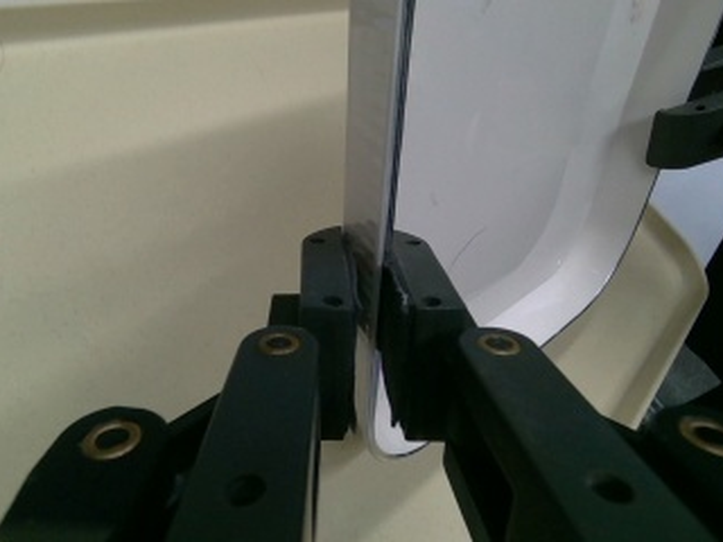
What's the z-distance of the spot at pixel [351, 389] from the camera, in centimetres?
8.5

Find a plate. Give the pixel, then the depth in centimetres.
[516, 159], 15.9 cm

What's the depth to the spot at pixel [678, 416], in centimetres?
6.3

